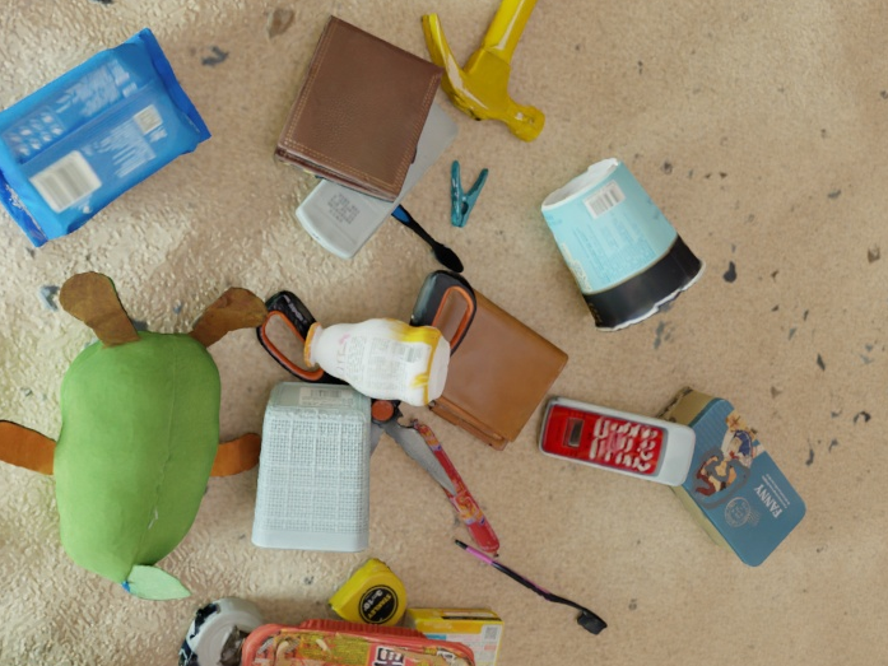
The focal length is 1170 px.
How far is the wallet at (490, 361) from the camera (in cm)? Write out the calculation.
Edge pixels: (522, 323), (460, 429)
Physical size across the view ≈ 10.5 cm
Size in the image = √((522 - 460)² + (429 - 323)²) = 123 px
Depth = focal length · physical size / size in the image = 1170 · 10.5 / 123 = 99.9 cm
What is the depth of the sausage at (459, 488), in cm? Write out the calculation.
Edge pixels: (413, 420), (496, 555)
Physical size across the view ≈ 13.9 cm
Size in the image = √((496 - 413)² + (555 - 420)²) = 158 px
Depth = focal length · physical size / size in the image = 1170 · 13.9 / 158 = 102.9 cm
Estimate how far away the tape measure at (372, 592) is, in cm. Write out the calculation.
Edge pixels: (328, 600), (406, 600)
Physical size across the view ≈ 6.7 cm
Size in the image = 406 - 328 = 78 px
Depth = focal length · physical size / size in the image = 1170 · 6.7 / 78 = 100.5 cm
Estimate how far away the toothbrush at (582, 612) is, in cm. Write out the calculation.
Edge pixels: (456, 539), (600, 633)
Physical size across the view ≈ 15.8 cm
Size in the image = √((600 - 456)² + (633 - 539)²) = 172 px
Depth = focal length · physical size / size in the image = 1170 · 15.8 / 172 = 107.5 cm
